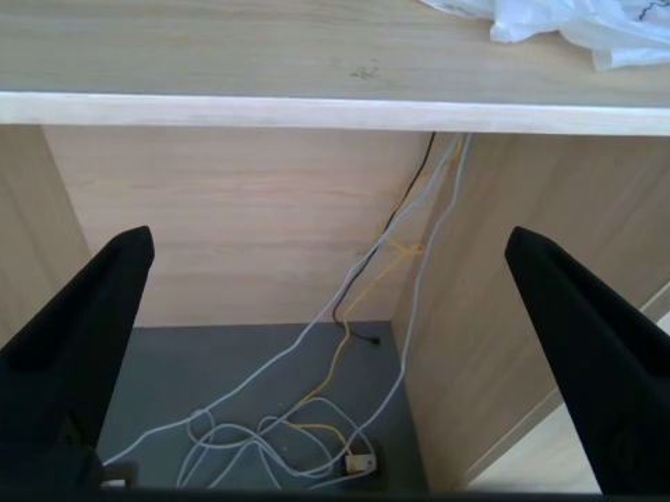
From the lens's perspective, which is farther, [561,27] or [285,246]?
[285,246]

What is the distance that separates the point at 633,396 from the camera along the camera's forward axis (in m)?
0.086

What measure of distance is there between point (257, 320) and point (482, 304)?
2.042ft

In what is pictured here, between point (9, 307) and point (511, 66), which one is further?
point (9, 307)

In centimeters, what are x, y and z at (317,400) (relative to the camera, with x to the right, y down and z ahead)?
(-4.4, 36.6, 110.2)

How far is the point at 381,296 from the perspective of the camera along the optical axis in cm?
118.1

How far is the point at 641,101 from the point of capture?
0.270 meters

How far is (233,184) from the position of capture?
86.8cm

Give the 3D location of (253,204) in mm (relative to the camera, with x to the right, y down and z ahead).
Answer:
(-165, -92, 909)

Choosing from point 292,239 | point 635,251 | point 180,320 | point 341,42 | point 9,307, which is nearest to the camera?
point 341,42

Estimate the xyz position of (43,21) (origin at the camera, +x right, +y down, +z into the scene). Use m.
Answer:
(-0.177, -0.140, 0.265)

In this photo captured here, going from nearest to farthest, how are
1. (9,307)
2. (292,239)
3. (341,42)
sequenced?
(341,42)
(9,307)
(292,239)

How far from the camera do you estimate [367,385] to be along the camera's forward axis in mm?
1142

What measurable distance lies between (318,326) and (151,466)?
518 mm

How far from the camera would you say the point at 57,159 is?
0.778m

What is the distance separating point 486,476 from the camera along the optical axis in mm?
813

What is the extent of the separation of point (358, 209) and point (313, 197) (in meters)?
0.101

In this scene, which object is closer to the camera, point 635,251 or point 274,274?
point 635,251

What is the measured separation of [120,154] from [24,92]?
63.1 centimetres

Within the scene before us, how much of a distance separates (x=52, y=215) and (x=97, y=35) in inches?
24.67

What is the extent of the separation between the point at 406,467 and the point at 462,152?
70.4 cm

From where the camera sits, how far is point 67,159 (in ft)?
2.560

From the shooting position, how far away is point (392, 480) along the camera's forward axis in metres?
1.023
